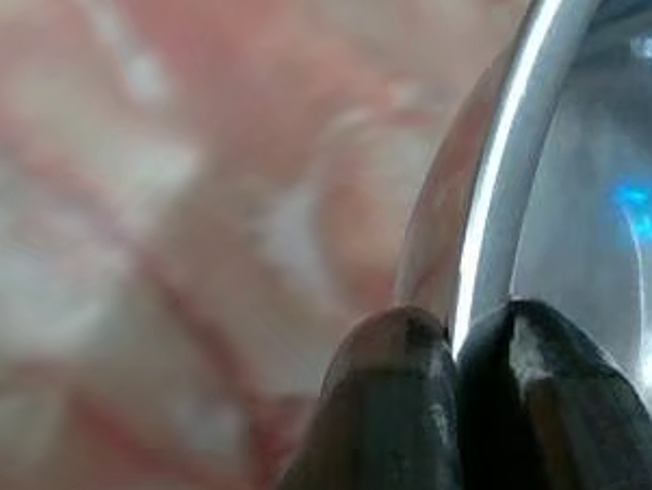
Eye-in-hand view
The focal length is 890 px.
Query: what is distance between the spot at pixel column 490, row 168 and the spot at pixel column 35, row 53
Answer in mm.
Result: 161 millimetres
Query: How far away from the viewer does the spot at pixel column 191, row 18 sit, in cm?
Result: 26.6 centimetres
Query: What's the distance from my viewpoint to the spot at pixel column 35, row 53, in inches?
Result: 8.7 inches
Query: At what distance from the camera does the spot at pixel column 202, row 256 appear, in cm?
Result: 23.8 centimetres
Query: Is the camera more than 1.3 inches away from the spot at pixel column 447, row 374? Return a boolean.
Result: true
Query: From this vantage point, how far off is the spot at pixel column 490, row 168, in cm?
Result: 8.9 centimetres
